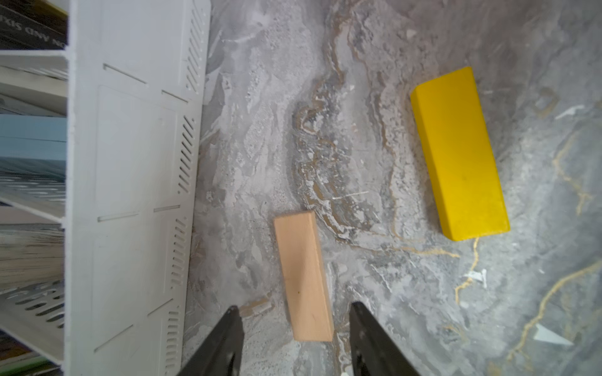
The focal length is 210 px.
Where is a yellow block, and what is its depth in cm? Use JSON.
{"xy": [448, 114], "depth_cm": 12.4}
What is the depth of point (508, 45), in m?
0.126
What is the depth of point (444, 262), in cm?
14.2
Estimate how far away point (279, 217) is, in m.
0.161
